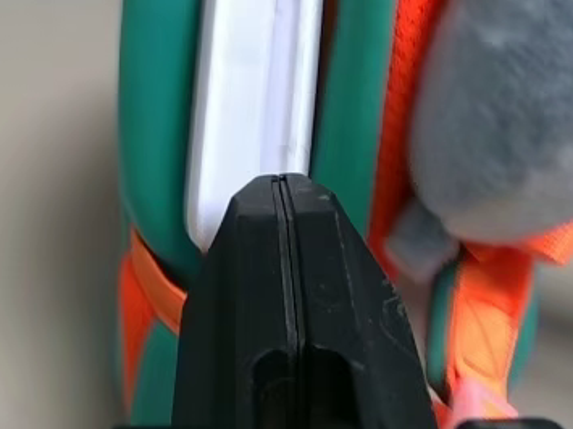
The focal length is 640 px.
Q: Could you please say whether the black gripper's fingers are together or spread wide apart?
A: Together.
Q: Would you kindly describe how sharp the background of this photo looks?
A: Blurry and out of focus.
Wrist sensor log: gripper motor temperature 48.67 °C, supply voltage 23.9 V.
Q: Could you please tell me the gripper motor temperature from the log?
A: The gripper motor temperature is 48.67 °C.
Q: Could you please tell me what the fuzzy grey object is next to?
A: The fuzzy grey object is next to a bright orange mesh strip.
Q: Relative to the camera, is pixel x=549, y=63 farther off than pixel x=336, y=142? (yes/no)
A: no
